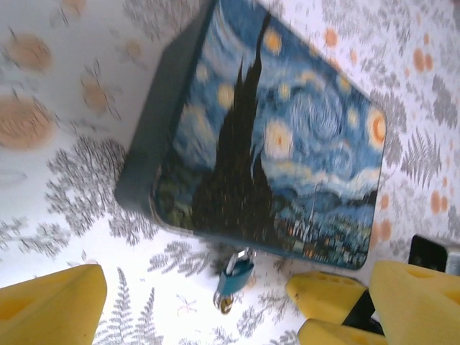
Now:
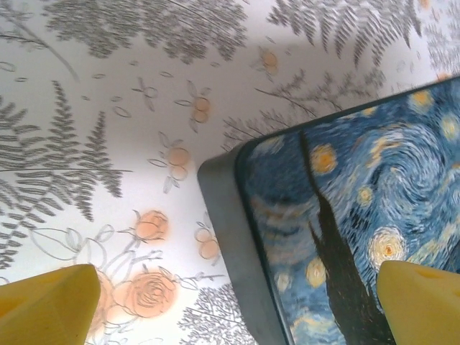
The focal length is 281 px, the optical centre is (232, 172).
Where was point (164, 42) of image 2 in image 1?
out of view
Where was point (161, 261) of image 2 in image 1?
[35, 92]
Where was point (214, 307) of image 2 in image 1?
[93, 158]
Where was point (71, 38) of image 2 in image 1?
out of view
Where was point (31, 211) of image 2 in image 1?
out of view
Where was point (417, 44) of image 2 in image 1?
out of view
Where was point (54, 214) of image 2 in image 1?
out of view
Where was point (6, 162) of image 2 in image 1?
out of view
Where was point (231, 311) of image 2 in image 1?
[112, 168]
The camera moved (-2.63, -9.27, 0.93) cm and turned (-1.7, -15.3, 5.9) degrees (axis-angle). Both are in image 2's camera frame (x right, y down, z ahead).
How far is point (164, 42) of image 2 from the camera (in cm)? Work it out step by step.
In image 1: out of view, so can't triangulate
Estimated depth ≈ 17.3 cm
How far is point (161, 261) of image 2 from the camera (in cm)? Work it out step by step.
In image 1: (35, 92)
Lens distortion: small
Without the rotation = (35, 92) rotated by (1.7, 15.3, -5.9) degrees = (124, 109)
Parallax in y = 109 − 261 = -152 px
Pixels from centre = 109 − 172 = -63 px
Depth = (focal length × move down − pixels from centre × move ahead) / parallax = (281 × (-9.27) − (-63) × 0.93) / (-152) = (-2604.87 − (-58.59)) / (-152) = -2546.28 / (-152) = 16.8 cm
